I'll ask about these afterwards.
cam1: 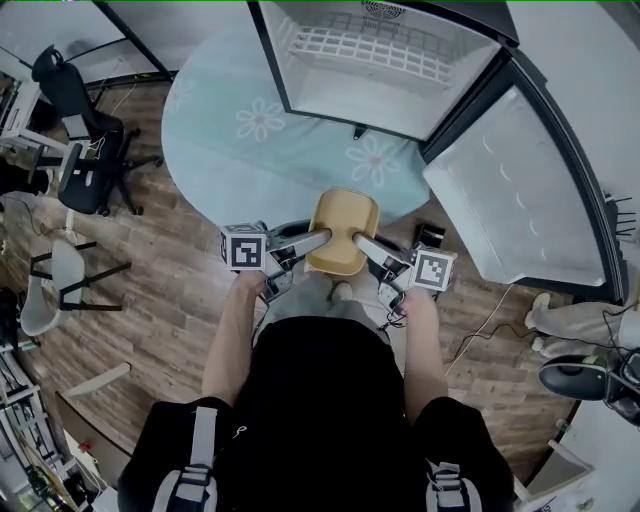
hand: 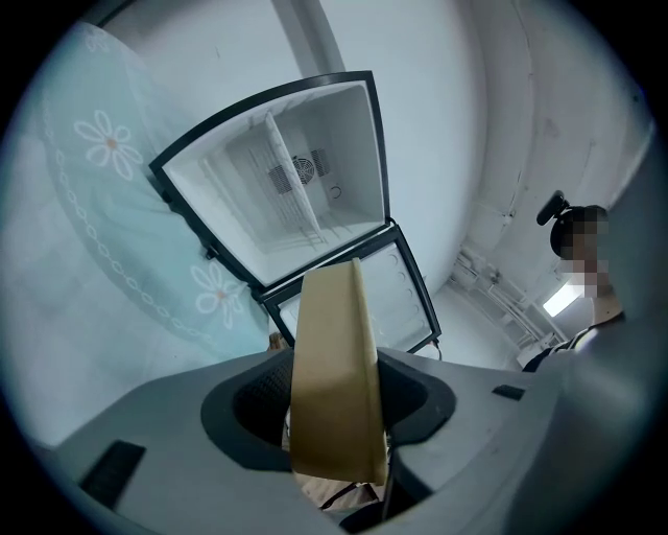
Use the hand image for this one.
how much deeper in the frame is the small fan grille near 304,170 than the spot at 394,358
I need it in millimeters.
362
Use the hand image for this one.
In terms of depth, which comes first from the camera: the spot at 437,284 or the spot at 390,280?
spot at 390,280
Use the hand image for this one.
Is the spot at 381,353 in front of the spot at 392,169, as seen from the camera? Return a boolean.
true
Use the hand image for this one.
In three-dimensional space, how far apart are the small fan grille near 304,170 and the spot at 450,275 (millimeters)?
3022
